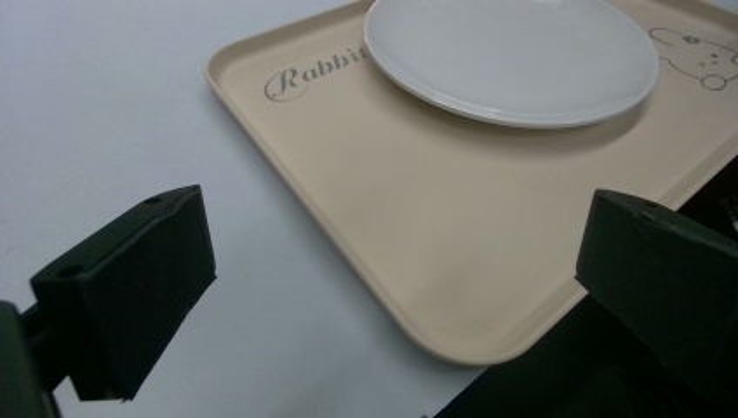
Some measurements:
distance point column 404, row 215 to the tray @ column 348, row 194 = 3.2 centimeters
more distant: point column 395, row 305 or the plate @ column 509, row 53 = the plate @ column 509, row 53
